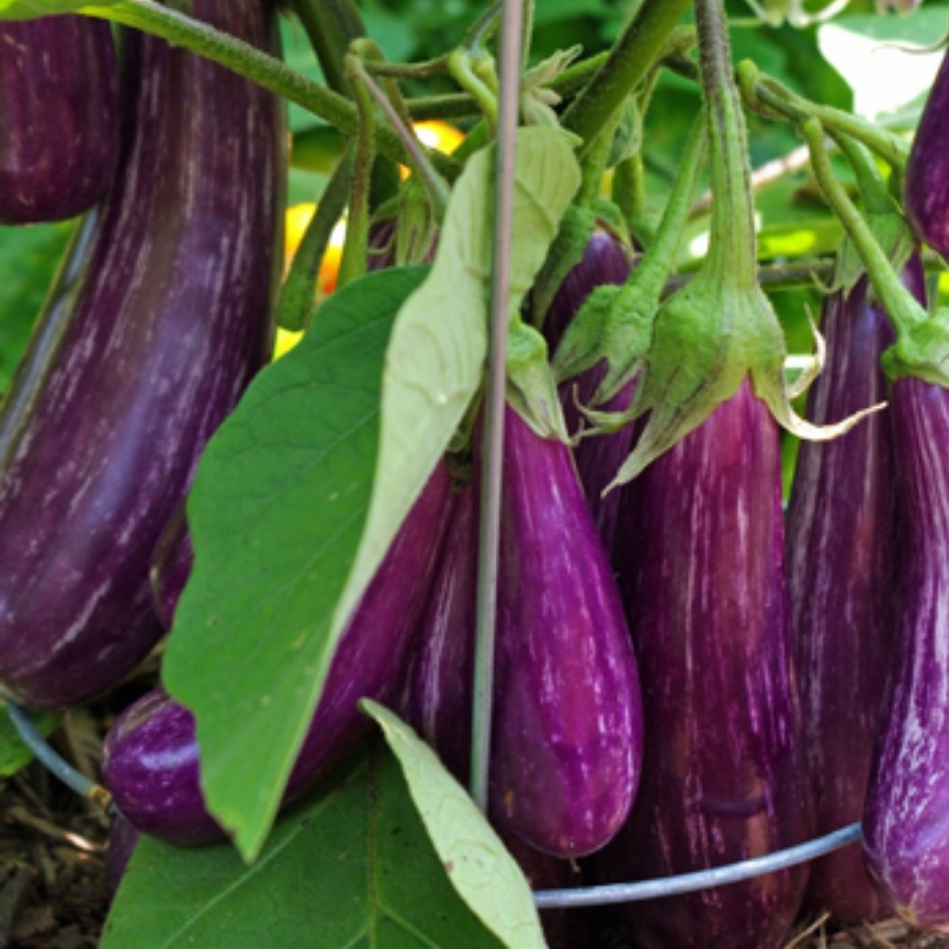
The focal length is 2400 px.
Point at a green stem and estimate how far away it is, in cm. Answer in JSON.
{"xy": [721, 106], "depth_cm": 54.8}
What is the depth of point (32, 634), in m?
0.665
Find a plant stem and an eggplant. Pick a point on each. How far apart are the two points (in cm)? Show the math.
Plant stem: pixel (862, 235), depth ~ 58.2 cm
Eggplant: pixel (845, 586), depth ~ 60.9 cm
Difference across the image ~ 8.7 cm
Depth difference = 60.9 - 58.2 = 2.7 cm
Total distance = sqrt(difference across the image**2 + depth difference**2) = sqrt(8.7**2 + 2.7**2) = 9.1 cm
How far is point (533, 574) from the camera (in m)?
0.553
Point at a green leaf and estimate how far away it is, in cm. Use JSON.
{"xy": [278, 550], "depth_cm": 49.7}
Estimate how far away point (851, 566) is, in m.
0.608
